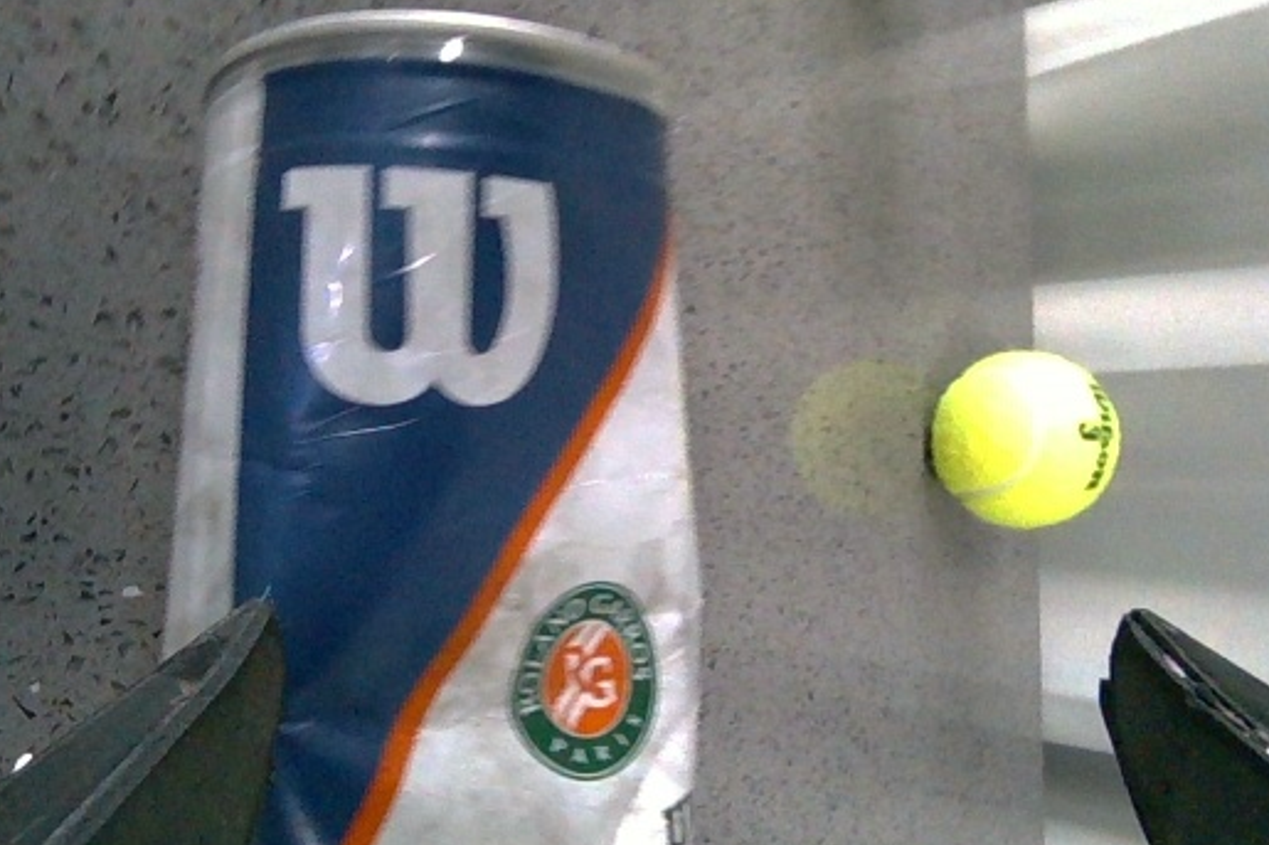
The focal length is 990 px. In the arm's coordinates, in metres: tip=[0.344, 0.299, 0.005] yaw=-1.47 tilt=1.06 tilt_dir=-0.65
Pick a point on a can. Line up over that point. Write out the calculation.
Can: at (437, 402)
Going straight down, the gripper lands at: (442, 621)
Offset right in the image ~ -0.005 m
Offset up in the image ~ 0.028 m
Image right, in the arm's axes = (cos(yaw), sin(yaw)) = (cos(-1.47), sin(-1.47)) = (0.101, -0.995)
Image up, in the arm's axes = (-sin(yaw), cos(yaw)) = (0.995, 0.101)
Move = offset right * image right + offset up * image up = -0.005 * (0.101, -0.995) + 0.028 * (0.995, 0.101) = (0.027, 0.008) m
Target = tip + move = (0.344, 0.299) + (0.027, 0.008) = (0.371, 0.307) m
Distance to move = sqrt(0.027**2 + 0.008**2) = 0.028 m
Already lined up (within 0.02 m)? 0.028 >= 0.02, so no
